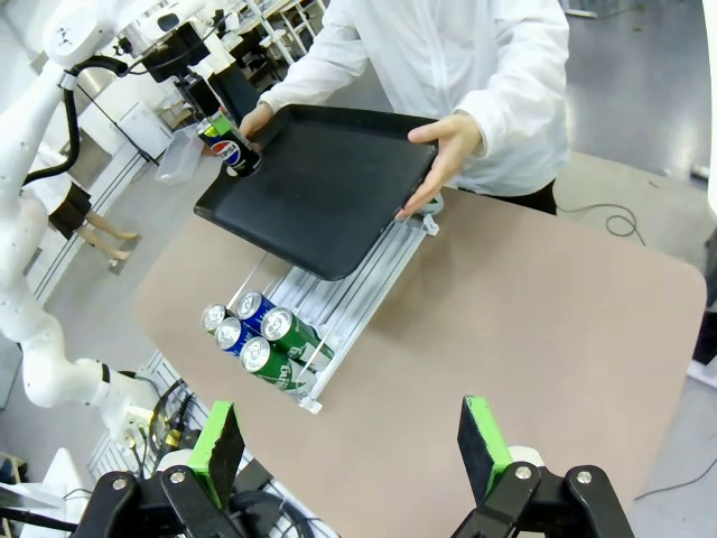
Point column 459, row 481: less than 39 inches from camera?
yep
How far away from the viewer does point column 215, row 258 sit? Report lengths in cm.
Around 93.5 centimeters.
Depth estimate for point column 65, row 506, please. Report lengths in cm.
Around 80.4 centimeters.
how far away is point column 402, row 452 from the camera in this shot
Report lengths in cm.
Around 53.1 centimeters.
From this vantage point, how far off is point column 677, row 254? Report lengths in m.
It's roughly 1.297 meters from the lens.
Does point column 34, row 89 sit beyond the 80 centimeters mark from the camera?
nope
